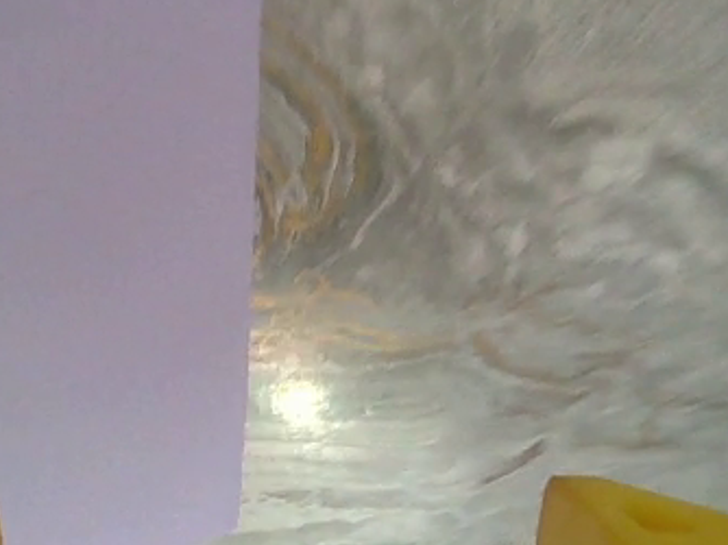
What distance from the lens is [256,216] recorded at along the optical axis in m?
0.19

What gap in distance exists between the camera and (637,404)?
28.2 centimetres

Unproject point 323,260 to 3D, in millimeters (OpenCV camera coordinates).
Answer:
(-10, -3, 203)

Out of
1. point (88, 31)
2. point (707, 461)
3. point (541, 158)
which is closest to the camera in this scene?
point (88, 31)

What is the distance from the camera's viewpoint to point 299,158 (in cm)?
19.0

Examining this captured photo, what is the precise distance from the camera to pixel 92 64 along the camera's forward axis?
0.522 feet

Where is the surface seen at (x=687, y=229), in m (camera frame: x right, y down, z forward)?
(0.094, -0.013, 0.265)

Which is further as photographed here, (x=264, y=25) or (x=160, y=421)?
(x=160, y=421)

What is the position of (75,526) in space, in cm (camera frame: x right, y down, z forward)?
(-6.7, 5.9, 19.6)

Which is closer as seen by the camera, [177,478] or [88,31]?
[88,31]

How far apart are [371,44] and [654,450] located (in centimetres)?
17.8

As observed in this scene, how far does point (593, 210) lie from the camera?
0.24m

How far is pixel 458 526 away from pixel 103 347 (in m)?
0.13

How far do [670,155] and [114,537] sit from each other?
180 mm

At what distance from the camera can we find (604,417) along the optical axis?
27.7 cm

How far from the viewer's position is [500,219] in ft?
0.74

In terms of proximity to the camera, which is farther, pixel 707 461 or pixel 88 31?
pixel 707 461

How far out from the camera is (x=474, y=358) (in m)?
0.24

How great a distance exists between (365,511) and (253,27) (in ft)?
0.45

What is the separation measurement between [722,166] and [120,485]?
7.51 inches

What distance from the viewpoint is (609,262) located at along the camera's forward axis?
25.3 cm

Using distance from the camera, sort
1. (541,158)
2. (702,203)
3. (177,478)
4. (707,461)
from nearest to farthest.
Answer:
(177,478) → (541,158) → (702,203) → (707,461)

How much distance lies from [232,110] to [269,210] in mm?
25
